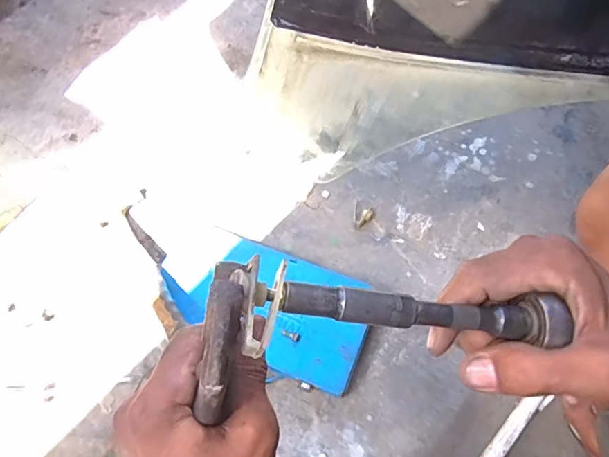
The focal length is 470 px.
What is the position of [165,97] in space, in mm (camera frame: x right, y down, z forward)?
(-256, -242, 872)

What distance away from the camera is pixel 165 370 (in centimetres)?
24.6

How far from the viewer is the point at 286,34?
45.2 cm

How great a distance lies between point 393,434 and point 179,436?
44.8 centimetres

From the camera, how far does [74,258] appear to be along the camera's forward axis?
731 millimetres

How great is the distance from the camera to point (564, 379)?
21.6 cm

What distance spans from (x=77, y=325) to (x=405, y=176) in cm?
54.7

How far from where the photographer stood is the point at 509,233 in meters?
0.71

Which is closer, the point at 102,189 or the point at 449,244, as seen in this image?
the point at 449,244

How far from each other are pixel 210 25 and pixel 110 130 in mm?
299

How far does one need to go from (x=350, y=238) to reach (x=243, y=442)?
0.51m

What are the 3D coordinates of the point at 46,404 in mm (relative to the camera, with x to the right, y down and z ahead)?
(-347, 236, 642)

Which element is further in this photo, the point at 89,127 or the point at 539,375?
the point at 89,127

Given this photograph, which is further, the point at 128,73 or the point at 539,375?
the point at 128,73

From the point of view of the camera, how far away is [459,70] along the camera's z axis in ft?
1.47

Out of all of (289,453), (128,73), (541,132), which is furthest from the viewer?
(128,73)

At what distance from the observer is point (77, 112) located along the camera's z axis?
0.87 m

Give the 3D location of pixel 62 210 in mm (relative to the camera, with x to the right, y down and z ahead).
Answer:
(-391, -29, 770)

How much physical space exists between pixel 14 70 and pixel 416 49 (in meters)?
0.83

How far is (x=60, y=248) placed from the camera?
73.7 cm

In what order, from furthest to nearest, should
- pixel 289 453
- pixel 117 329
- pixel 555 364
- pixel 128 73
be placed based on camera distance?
1. pixel 128 73
2. pixel 117 329
3. pixel 289 453
4. pixel 555 364

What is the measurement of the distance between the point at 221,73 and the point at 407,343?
59.8 centimetres

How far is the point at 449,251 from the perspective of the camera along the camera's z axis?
2.299ft
